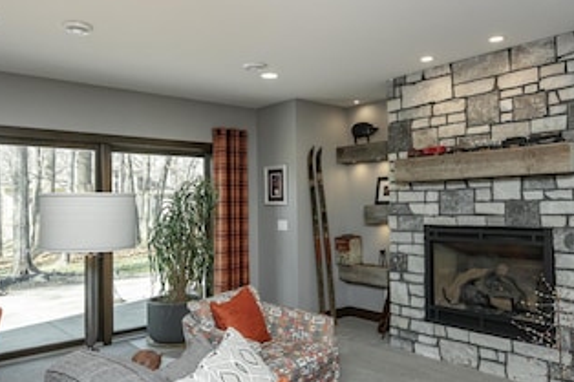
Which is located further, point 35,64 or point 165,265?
point 165,265

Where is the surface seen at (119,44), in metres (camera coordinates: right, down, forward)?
(-1.16, -1.02, 3.53)

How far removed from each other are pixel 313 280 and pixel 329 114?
1.87 meters

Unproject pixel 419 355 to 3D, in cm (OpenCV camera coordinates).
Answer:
(113, 140, 424)

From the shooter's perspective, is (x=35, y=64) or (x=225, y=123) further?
(x=225, y=123)

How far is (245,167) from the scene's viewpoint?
5636 millimetres

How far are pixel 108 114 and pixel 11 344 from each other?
220 cm

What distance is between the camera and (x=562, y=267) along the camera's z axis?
3.43 meters

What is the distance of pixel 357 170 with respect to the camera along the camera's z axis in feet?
18.7

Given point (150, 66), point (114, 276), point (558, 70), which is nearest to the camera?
point (558, 70)

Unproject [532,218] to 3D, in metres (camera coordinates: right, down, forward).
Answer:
(1.77, 0.20, 3.57)

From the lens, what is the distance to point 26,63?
3965mm

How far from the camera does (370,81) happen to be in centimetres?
462

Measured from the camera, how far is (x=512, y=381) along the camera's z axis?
143 inches

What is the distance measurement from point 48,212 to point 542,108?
10.6 feet

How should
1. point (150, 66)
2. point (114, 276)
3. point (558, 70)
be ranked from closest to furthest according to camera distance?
point (558, 70)
point (150, 66)
point (114, 276)

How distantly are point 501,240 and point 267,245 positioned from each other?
2.67 meters

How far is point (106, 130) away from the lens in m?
4.77

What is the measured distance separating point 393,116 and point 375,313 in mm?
2241

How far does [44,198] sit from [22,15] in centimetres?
127

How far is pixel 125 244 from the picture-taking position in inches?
98.5

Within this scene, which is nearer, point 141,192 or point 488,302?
point 488,302

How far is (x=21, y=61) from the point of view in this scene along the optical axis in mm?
3913
